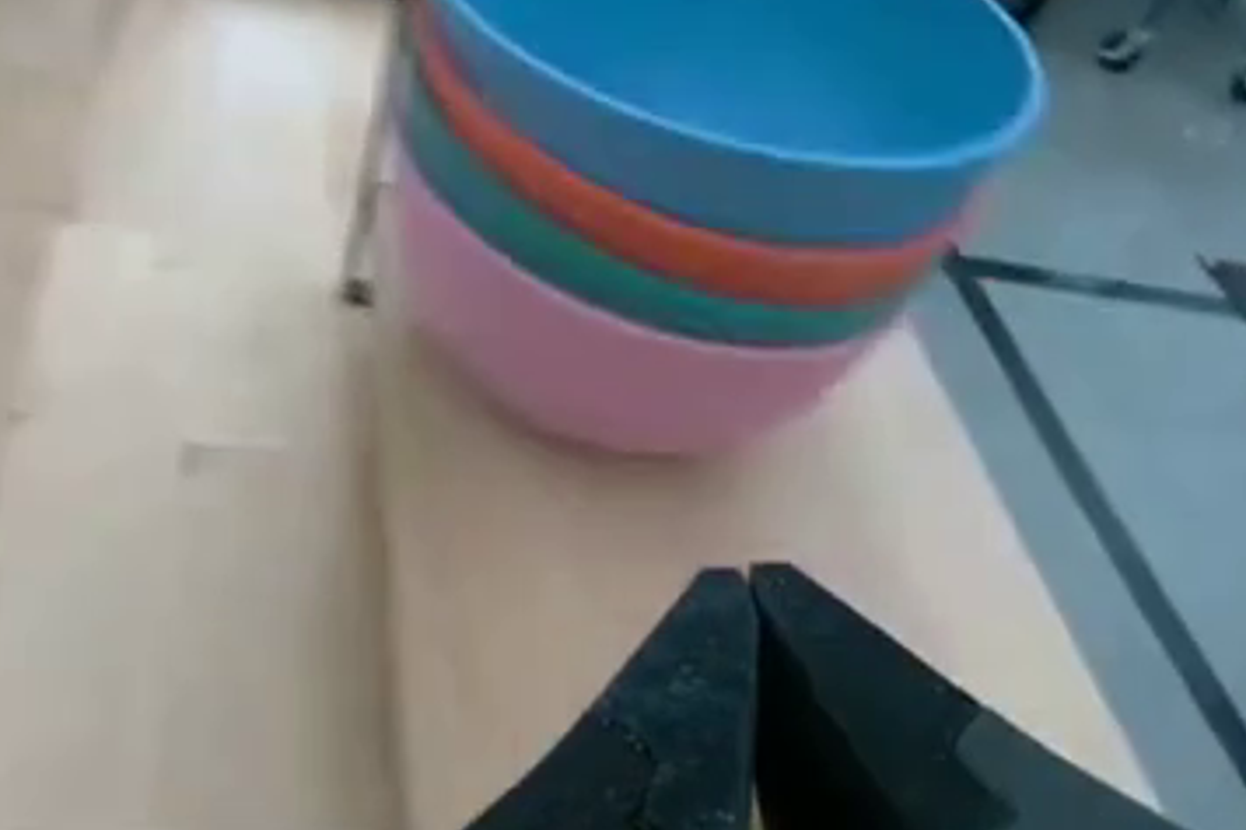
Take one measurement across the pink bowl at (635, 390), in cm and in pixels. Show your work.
Real span ≈ 10.8 cm
Opposite edges: (402, 268), (800, 412)
Apparent span = √((800 - 402)² + (412 - 268)²) = 423 px
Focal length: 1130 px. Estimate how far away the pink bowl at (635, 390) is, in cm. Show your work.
Depth = focal length · real span / apparent span = 1130 · 10.8 / 423 = 28.9 cm
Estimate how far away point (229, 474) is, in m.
0.332
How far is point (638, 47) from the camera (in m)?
0.327
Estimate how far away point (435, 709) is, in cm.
25.0
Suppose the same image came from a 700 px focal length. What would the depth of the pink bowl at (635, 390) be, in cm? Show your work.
Depth = focal length · real span / apparent span = 700 · 10.8 / 423 = 17.9 cm
